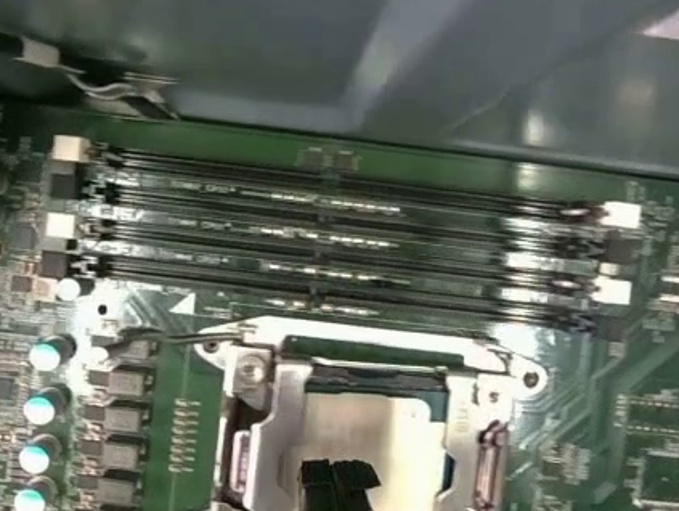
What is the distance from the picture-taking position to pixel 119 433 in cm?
17.9

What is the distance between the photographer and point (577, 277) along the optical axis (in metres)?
0.18

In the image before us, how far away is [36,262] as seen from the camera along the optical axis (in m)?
0.18

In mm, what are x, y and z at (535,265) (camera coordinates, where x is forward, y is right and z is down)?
(189, 56, 3)

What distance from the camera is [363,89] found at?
0.14m

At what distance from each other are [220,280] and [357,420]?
0.180 feet

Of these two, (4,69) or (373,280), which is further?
(373,280)

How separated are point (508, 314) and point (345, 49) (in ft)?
0.34

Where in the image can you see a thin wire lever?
(174, 331)

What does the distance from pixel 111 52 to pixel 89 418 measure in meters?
0.10

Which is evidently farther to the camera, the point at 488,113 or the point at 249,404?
the point at 249,404

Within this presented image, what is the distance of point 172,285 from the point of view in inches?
7.11

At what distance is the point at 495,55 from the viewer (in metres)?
0.10

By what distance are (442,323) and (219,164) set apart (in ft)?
0.26

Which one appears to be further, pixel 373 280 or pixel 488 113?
pixel 373 280

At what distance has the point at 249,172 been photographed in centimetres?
18.0

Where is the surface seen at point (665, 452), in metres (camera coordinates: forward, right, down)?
(0.198, 0.097, 0.059)

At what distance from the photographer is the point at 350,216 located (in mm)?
184

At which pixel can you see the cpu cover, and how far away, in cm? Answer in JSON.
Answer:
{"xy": [267, 436], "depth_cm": 17.5}
